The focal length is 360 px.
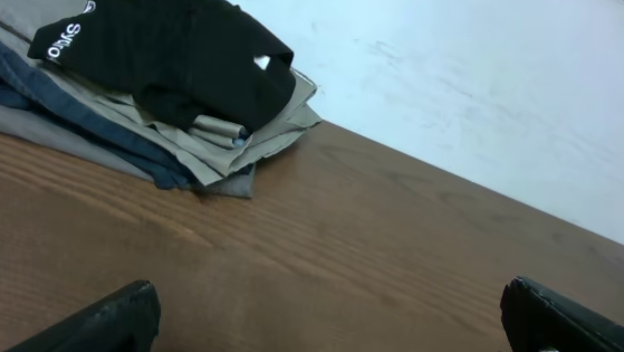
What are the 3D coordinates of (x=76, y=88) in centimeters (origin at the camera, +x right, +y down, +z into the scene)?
(-19.8, -7.3, 31.2)

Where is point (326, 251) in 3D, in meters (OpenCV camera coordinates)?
(0.015, 0.074, 0.357)

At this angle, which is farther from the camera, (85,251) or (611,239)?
(611,239)

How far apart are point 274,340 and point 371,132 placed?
0.414 meters

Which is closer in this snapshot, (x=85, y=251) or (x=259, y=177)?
(x=85, y=251)

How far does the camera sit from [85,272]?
25.0 cm

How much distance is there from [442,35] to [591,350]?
0.538 meters

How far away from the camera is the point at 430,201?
1.730 ft

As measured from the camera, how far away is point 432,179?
590 mm

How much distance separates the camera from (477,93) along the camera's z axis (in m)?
0.563

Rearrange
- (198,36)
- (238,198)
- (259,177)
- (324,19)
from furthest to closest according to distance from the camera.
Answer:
(324,19), (259,177), (238,198), (198,36)

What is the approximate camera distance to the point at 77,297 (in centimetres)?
23.6

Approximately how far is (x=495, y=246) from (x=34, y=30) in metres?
0.568

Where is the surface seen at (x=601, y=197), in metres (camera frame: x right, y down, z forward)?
(0.549, 0.041, 0.653)

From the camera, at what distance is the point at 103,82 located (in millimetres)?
300

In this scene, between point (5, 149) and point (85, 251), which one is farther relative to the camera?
point (5, 149)

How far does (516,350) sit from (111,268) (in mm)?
257

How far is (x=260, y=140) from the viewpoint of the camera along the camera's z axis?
37.5 centimetres

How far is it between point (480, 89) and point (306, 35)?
0.942 ft

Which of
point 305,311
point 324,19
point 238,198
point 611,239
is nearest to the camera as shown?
point 305,311

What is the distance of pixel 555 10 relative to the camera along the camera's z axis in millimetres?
496

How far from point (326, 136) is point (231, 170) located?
26.0 centimetres

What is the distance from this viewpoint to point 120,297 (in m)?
0.083
